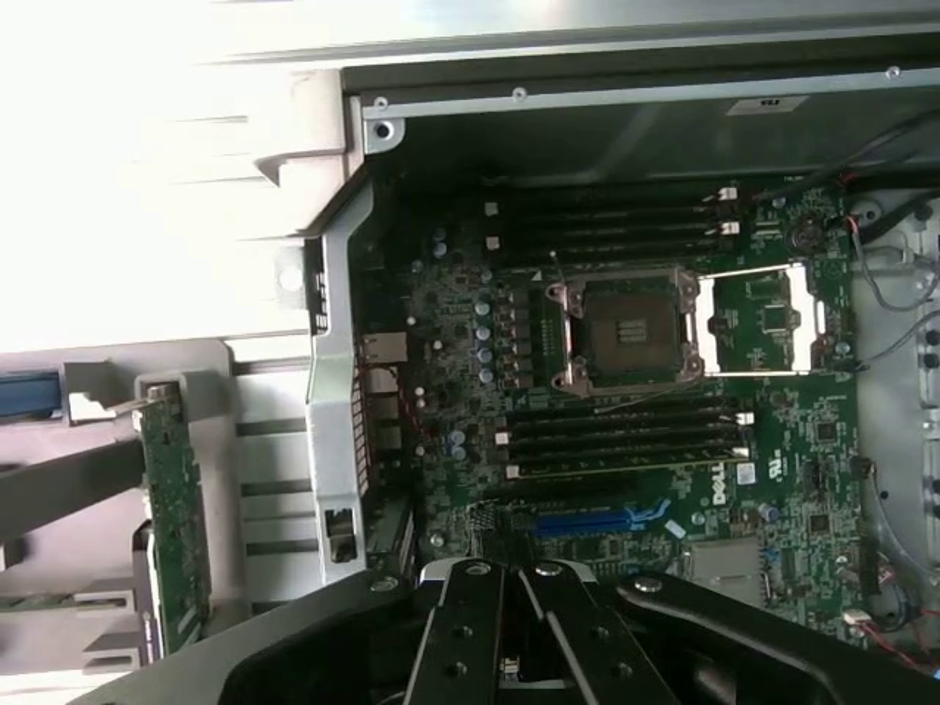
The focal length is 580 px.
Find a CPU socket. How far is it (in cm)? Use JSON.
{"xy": [627, 322], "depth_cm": 35.6}
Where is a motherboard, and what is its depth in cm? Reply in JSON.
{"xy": [608, 373], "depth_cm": 35.6}
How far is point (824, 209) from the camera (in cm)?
35.8
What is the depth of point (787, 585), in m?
0.364
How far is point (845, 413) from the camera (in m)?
0.362
